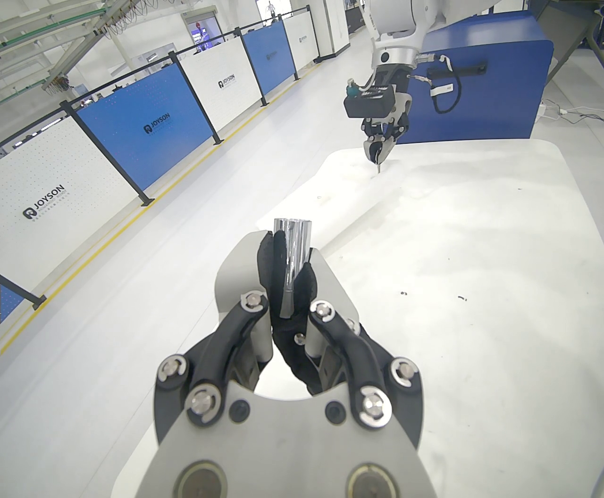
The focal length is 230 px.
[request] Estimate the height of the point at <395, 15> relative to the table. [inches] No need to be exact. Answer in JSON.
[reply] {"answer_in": 13}
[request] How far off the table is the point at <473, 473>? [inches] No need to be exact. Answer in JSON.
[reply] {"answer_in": 0}
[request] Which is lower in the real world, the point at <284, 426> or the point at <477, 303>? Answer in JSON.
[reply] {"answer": "point at <477, 303>"}
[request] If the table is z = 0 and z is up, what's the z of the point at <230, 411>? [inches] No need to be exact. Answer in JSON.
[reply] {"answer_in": 11}
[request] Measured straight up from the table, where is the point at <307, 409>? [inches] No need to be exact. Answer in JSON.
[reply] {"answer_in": 11}
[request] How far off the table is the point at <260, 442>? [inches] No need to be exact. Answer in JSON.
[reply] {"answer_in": 11}
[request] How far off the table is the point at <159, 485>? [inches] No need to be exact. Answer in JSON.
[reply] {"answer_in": 12}
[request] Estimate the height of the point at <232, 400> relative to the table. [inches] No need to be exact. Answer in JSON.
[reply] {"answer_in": 11}
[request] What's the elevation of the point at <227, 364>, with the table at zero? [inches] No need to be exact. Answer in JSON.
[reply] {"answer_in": 11}
